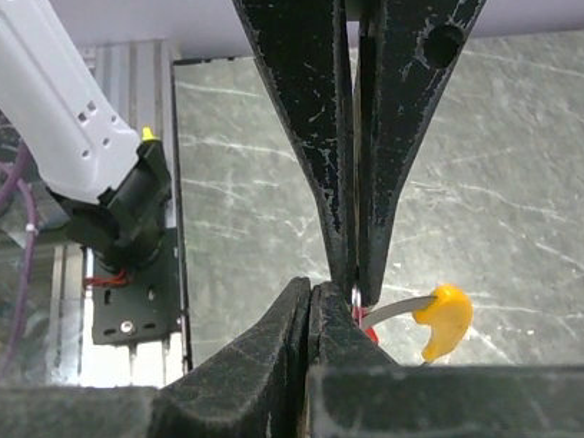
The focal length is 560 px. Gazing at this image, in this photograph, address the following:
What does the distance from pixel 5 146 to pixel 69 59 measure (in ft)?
1.361

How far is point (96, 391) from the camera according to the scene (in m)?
0.035

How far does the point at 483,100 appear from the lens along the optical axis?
683 millimetres

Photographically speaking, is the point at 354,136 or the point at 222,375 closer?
the point at 222,375

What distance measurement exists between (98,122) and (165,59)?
0.344m

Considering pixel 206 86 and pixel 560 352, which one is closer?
pixel 560 352

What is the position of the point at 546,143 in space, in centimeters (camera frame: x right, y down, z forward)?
(30.3, -9.0, 65.0)

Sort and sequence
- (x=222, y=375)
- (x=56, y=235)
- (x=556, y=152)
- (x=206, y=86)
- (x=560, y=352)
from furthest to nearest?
(x=206, y=86), (x=556, y=152), (x=56, y=235), (x=560, y=352), (x=222, y=375)

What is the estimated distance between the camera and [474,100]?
0.683 m

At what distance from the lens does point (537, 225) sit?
0.593 m

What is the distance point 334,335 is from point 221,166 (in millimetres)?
544

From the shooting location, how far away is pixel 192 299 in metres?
0.553

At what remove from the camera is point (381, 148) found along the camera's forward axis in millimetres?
118

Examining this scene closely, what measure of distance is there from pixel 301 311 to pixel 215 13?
0.660 m

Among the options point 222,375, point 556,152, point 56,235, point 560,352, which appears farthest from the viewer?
point 556,152

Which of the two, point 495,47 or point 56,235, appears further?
point 495,47

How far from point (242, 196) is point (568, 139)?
39.5 cm

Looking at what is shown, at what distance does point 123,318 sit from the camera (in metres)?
0.531

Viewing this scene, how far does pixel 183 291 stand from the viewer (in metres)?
0.555

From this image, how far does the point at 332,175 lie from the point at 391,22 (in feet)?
0.124

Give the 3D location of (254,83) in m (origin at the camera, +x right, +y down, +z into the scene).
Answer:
(-0.045, -0.166, 0.697)

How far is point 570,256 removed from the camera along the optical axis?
57.3 centimetres

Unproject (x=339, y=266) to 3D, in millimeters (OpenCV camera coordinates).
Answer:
(12, 12, 144)
